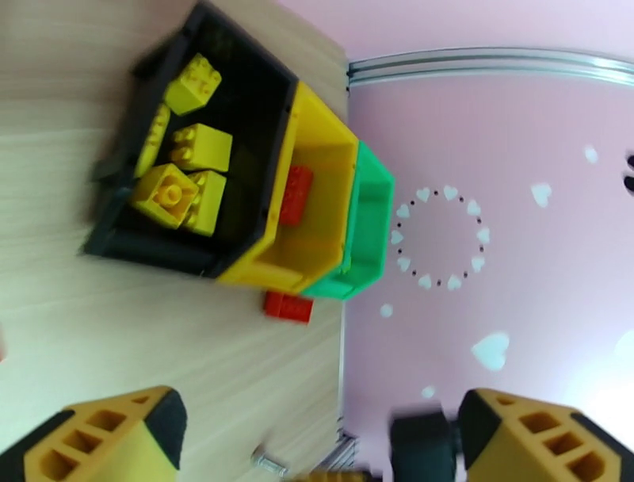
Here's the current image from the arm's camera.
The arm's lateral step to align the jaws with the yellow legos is 9.2 centimeters left.
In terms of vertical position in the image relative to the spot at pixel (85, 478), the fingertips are further up.
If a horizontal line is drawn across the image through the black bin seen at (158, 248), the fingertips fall below it.
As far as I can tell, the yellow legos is 24.1 centimeters from the camera.
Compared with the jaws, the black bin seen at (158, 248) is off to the left.
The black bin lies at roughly 20.9 centimeters from the camera.
